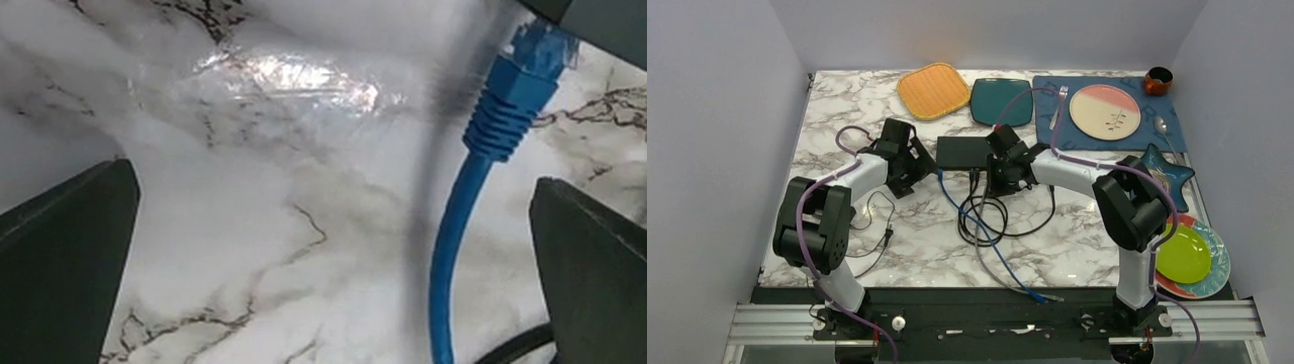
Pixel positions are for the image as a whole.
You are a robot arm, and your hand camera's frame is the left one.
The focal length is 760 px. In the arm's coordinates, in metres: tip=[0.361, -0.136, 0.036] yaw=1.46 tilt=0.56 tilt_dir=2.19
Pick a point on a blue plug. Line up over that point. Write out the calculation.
Blue plug: at (519, 89)
Where the gripper would land: (282, 144)
Offset right in the image ≈ 0.048 m
Offset up in the image ≈ 0.010 m
Image right, in the arm's axes = (cos(yaw), sin(yaw)) = (cos(1.46), sin(1.46)) = (0.111, 0.994)
Image up, in the arm's axes = (-sin(yaw), cos(yaw)) = (-0.994, 0.111)
Move = offset right × image right + offset up × image up = 0.048 × (0.111, 0.994) + 0.010 × (-0.994, 0.111) = (-0.005, 0.049) m
New position = tip + move = (0.361, -0.136) + (-0.005, 0.049) = (0.356, -0.087) m
Distance to move = √((-0.005)² + 0.049²) = 0.049 m
Lined up already (within 0.02 m)? 0.049 ≥ 0.02, so no
